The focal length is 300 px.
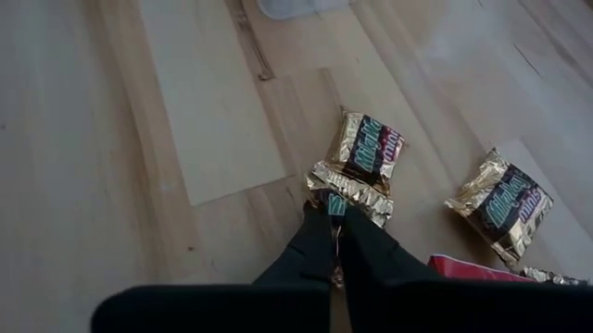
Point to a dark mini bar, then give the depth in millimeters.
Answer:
(364, 158), 122 millimeters

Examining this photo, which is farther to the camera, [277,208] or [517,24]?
[517,24]

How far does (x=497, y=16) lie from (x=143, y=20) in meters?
0.208

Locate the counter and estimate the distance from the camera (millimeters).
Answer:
(110, 139), 127 millimeters

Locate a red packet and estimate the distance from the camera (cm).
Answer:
(468, 268), 10.0 cm

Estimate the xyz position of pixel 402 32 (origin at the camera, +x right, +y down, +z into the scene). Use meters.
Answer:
(0.059, -0.077, 0.171)

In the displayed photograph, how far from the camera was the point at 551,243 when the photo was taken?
0.131 m

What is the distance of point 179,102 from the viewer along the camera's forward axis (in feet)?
0.452

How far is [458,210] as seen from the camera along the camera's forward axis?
12.2cm

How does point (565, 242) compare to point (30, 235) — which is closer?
point (30, 235)

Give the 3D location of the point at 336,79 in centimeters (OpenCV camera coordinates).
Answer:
(1.9, -4.5, 15.3)

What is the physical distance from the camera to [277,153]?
0.133 meters

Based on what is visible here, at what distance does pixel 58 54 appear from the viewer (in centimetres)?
14.0

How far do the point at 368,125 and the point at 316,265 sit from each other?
79 millimetres

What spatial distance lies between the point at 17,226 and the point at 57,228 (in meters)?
0.014

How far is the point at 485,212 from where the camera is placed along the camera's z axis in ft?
0.393

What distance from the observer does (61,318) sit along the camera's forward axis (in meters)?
0.100

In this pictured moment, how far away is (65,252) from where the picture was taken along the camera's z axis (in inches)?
4.25

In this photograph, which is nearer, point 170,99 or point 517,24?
point 170,99
